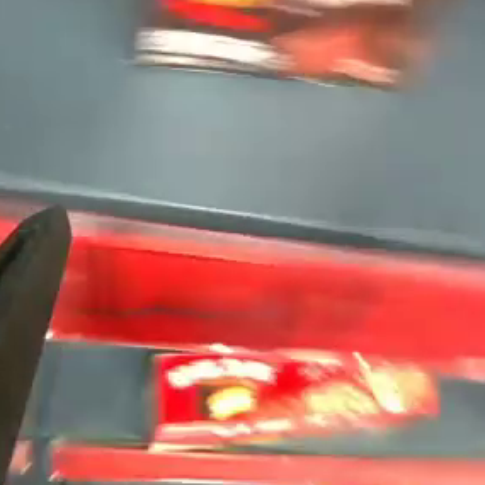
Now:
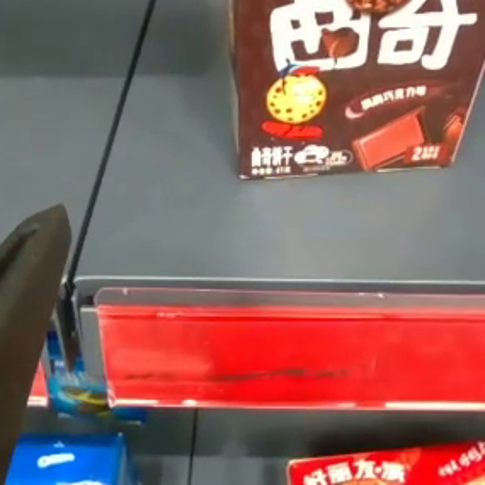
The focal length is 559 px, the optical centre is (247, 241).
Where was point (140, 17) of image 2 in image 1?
out of view
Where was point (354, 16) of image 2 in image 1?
out of view
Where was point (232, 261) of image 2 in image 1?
[116, 170]
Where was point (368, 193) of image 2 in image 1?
[293, 101]
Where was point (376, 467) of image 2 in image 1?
[241, 365]
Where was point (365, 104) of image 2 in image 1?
out of view
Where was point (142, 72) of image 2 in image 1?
out of view
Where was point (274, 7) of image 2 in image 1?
out of view
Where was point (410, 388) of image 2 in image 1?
[304, 338]
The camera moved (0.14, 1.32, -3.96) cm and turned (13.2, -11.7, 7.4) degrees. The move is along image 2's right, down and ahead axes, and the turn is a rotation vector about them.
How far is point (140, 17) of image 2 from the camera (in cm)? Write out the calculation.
In image 1: out of view, so can't triangulate
Depth by eye ≈ 33.3 cm
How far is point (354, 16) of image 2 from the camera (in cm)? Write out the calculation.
In image 1: out of view, so can't triangulate
Depth by eye ≈ 18.8 cm
